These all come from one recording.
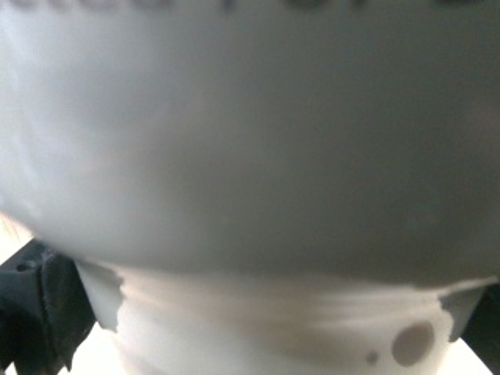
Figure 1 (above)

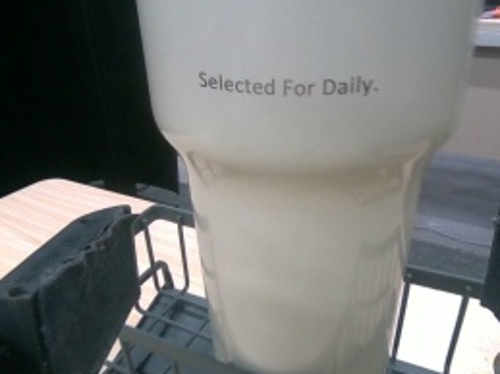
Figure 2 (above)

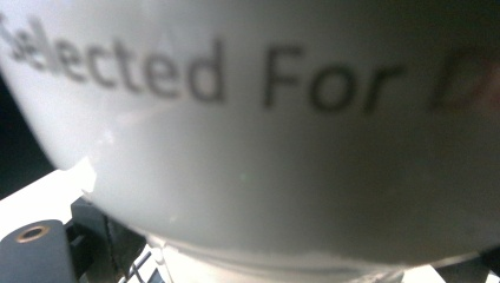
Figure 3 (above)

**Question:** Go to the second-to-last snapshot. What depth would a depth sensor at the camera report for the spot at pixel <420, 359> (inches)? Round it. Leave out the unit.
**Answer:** 11

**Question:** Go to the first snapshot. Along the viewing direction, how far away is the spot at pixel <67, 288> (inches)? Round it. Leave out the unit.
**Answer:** 3

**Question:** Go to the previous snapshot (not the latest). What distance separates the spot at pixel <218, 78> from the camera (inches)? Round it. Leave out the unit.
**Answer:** 4

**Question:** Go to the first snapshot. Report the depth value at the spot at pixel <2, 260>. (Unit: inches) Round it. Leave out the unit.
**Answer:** 9

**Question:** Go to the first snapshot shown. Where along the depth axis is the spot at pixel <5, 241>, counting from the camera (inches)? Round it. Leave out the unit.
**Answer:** 10

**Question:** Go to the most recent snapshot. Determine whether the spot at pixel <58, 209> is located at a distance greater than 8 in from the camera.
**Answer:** Yep.

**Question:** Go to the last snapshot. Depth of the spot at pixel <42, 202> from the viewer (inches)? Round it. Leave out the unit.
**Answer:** 15

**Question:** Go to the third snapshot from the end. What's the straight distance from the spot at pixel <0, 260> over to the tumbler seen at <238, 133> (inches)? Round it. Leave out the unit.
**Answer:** 11

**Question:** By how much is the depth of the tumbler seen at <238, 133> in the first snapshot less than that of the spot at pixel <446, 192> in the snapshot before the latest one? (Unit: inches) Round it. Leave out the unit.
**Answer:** 76

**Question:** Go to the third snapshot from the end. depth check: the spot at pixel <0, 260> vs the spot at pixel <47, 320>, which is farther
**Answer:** spot at pixel <0, 260>

